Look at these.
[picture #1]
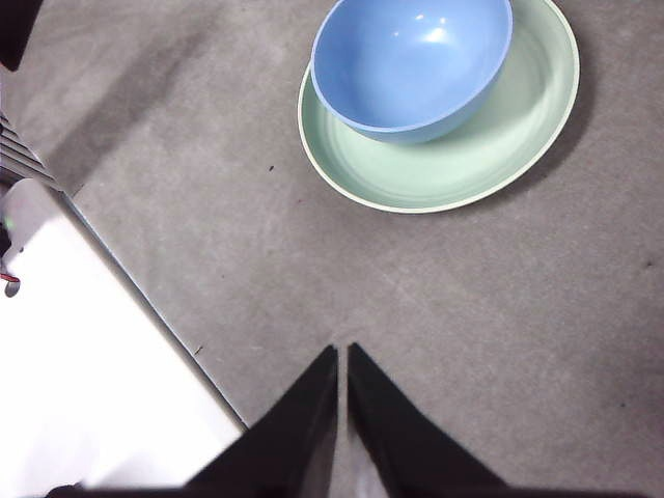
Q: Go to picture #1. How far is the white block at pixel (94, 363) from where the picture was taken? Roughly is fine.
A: around 392 mm
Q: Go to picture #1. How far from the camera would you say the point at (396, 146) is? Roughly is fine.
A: around 359 mm
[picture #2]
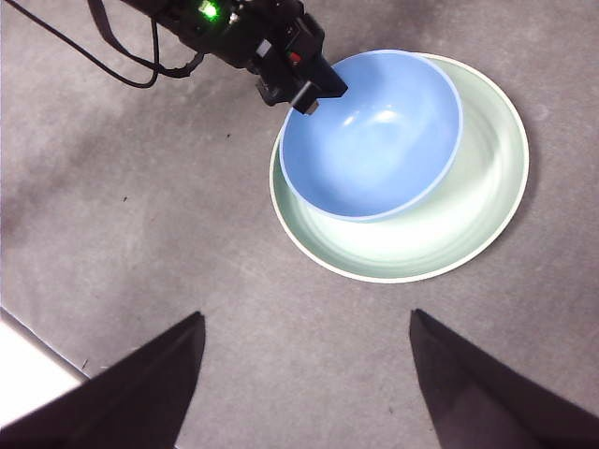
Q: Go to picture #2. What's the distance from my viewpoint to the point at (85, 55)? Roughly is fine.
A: around 502 mm
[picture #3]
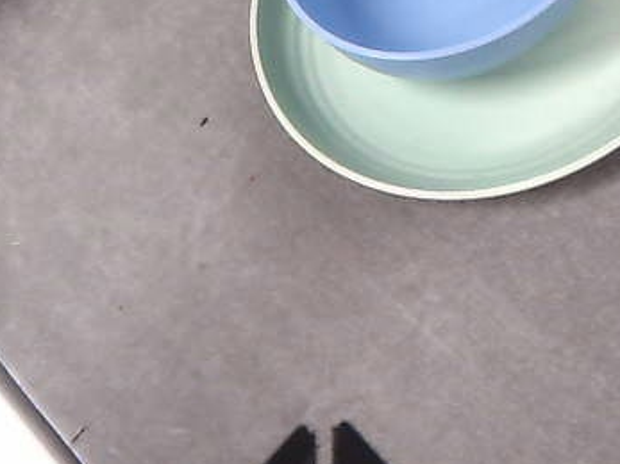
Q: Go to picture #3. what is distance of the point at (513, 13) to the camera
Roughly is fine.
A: around 350 mm
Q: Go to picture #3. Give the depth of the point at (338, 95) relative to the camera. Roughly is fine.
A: around 371 mm
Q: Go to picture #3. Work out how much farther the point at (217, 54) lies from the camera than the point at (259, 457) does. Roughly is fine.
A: around 77 mm
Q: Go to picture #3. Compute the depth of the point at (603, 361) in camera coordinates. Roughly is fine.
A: around 296 mm
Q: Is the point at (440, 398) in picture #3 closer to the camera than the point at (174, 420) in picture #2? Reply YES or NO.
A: NO
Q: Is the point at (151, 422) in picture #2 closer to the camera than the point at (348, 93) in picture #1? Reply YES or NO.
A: YES
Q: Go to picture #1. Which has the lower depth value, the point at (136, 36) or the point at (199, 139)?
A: the point at (199, 139)
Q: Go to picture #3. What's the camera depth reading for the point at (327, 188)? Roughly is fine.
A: around 362 mm
